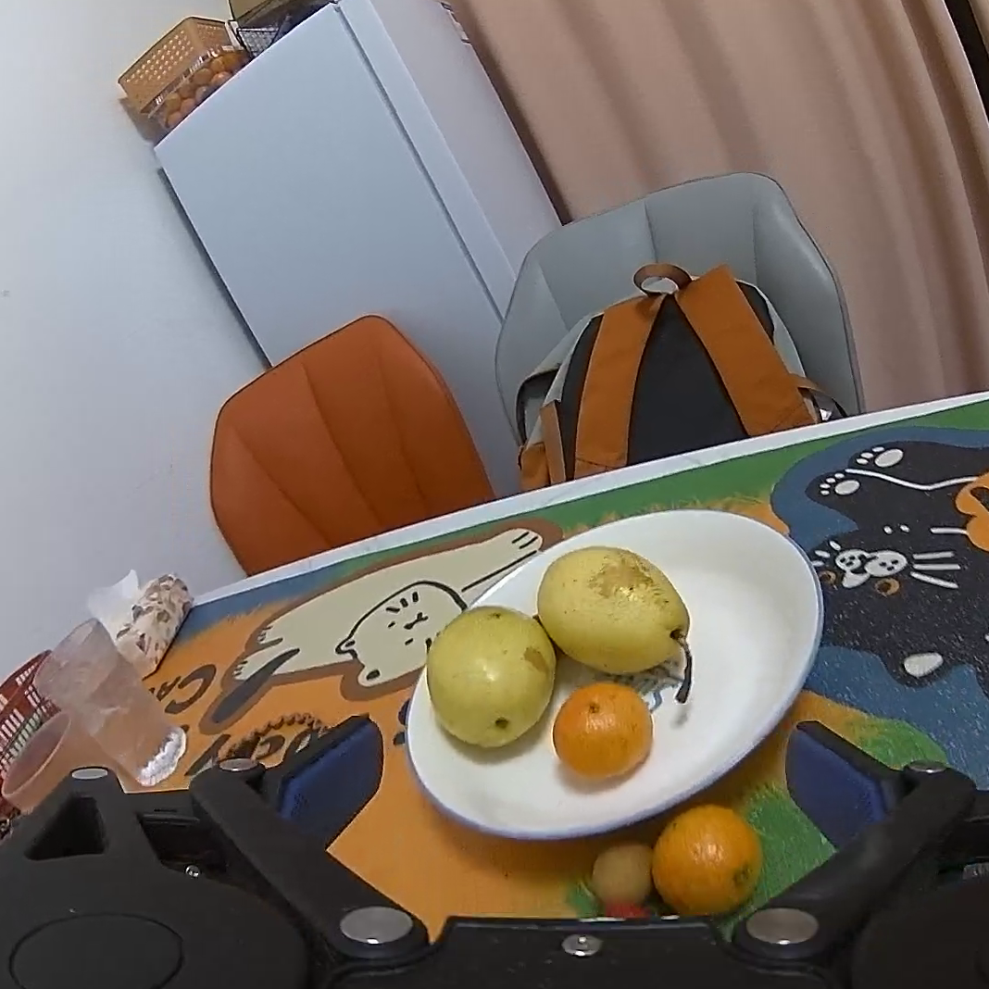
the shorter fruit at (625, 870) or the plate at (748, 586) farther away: the plate
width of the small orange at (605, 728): 4.2 centimeters
